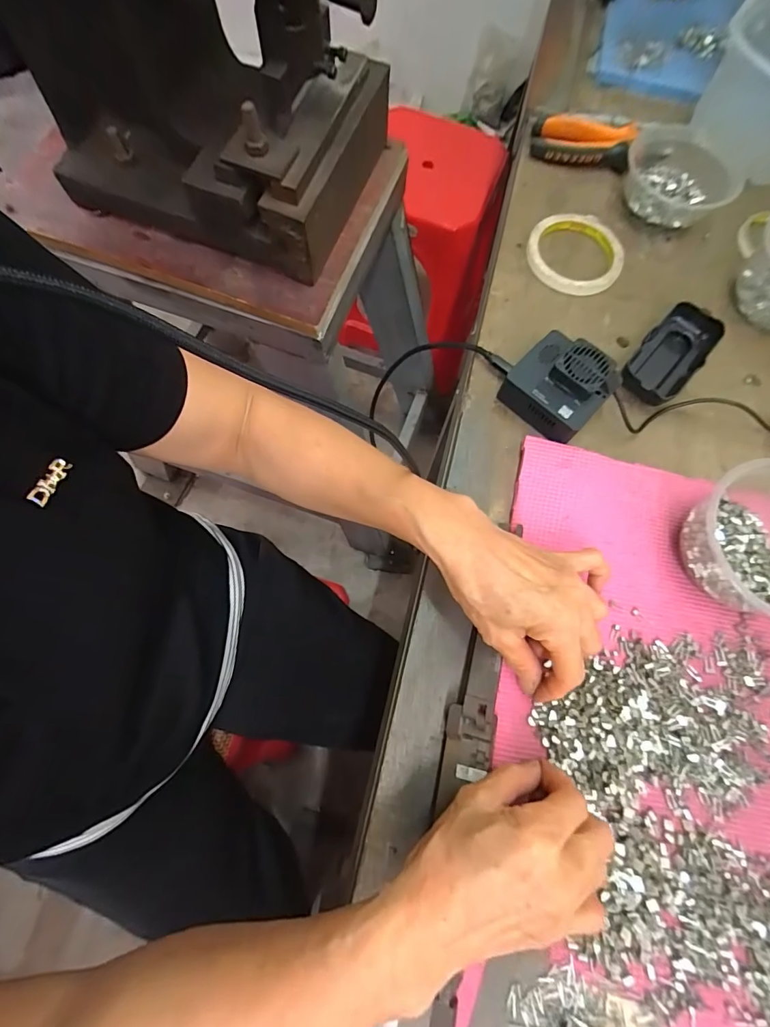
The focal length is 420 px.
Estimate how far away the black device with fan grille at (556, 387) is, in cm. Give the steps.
Edges: (591, 343), (527, 423)
Actual span: about 9.0 cm
Span in the image = sqrt((591 - 527)^2 + (423 - 343)^2) = 102 px
Distance from the camera = focal length * actual span / span in the image = 420 * 9.0 / 102 = 37.1 cm
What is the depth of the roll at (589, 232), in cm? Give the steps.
Edges: (525, 254), (624, 254)
Actual span: about 10.3 cm
Span in the image = 624 - 525 = 99 px
Distance from the camera = focal length * actual span / span in the image = 420 * 10.3 / 99 = 43.7 cm
